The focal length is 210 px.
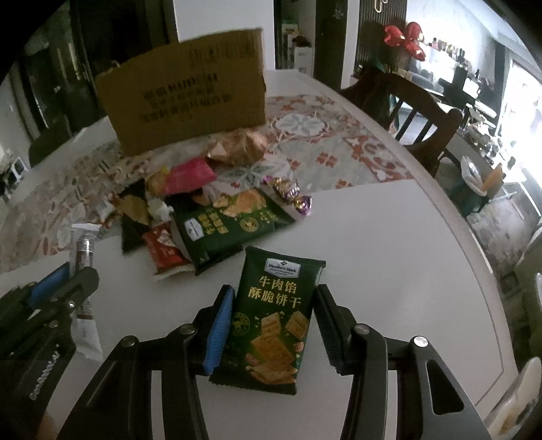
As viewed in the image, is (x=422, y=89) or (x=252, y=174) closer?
(x=252, y=174)

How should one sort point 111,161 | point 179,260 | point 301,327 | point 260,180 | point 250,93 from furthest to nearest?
point 111,161
point 250,93
point 260,180
point 179,260
point 301,327

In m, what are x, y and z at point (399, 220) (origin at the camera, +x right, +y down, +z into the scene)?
(0.124, -0.012, 0.180)

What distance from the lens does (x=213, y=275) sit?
153 mm

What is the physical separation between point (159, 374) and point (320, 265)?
138 millimetres

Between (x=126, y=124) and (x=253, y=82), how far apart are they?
0.191 metres

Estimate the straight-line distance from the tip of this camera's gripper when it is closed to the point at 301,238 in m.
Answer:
0.057

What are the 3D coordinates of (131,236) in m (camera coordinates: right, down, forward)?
(-0.138, 0.004, 0.168)

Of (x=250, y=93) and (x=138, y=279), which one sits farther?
(x=250, y=93)

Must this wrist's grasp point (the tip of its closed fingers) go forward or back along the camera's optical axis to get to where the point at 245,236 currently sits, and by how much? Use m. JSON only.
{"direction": "forward", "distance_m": 0.023}

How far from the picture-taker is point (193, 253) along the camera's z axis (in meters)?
0.140

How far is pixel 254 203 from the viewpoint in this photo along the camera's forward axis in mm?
173

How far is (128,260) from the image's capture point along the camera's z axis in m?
0.161

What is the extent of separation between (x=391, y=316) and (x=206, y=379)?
14.0 cm

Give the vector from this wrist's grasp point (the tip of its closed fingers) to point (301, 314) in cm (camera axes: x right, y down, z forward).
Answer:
(1.3, 0.7, -2.5)

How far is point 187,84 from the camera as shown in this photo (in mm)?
199

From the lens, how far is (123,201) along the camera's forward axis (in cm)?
18.9

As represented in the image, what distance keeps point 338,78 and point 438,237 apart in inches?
115.17

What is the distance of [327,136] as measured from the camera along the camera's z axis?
26.3cm

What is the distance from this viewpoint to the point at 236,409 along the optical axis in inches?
3.87

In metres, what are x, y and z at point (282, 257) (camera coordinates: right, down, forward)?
(0.005, 0.013, 0.116)

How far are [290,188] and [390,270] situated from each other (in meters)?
0.110

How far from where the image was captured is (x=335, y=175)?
8.45 inches

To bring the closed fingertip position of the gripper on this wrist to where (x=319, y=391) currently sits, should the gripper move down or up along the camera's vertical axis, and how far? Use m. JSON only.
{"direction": "down", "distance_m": 0.067}

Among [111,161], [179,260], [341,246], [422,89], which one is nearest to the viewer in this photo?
[179,260]

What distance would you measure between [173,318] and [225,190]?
13.1cm

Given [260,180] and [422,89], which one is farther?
[422,89]
